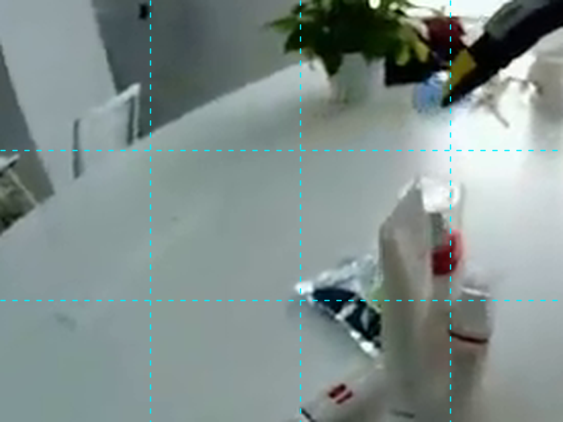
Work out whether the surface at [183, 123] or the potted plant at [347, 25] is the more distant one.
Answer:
surface at [183, 123]
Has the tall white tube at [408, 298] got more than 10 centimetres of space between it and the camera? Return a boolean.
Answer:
True
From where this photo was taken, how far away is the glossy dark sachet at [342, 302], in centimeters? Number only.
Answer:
41.7
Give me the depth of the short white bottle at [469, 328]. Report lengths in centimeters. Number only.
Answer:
24.4
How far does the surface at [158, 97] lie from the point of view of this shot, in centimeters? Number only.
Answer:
312.9
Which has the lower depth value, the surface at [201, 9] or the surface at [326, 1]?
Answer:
surface at [326, 1]
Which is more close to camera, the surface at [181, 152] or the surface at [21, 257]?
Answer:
surface at [21, 257]
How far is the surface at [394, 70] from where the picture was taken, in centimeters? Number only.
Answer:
114.6
